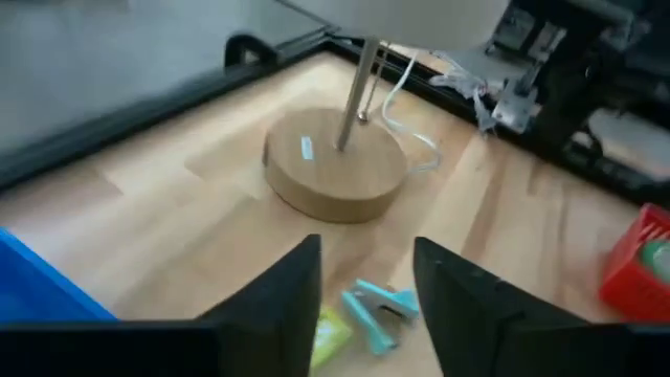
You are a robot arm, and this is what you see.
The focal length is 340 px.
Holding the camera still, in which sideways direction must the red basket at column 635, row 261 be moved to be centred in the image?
Left.

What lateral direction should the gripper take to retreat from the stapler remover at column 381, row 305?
Left.

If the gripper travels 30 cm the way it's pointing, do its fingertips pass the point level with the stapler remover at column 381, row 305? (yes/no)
Yes.

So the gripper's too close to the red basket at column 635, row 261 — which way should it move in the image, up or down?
Up.

